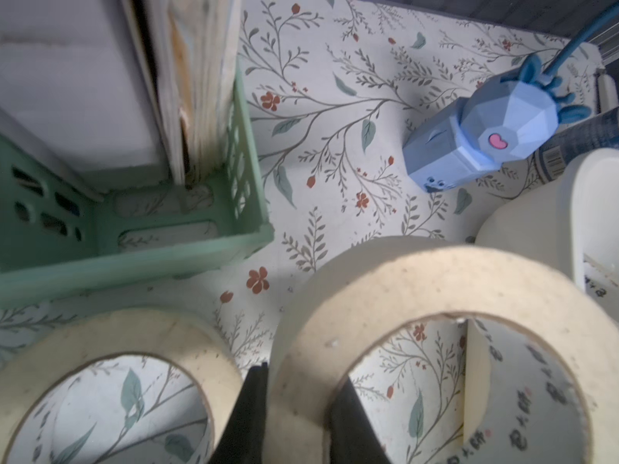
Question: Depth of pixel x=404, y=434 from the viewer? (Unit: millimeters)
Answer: About 201 mm from the camera.

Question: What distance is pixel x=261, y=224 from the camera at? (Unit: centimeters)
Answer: 9.9 cm.

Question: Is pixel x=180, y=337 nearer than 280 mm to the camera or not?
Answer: Yes.

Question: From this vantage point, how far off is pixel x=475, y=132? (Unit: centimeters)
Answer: It's about 19.1 cm away.

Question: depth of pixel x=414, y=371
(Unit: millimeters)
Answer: It's 213 mm away.

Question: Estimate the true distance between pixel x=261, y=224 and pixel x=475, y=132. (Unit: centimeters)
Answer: Straight line: 17.5 cm.

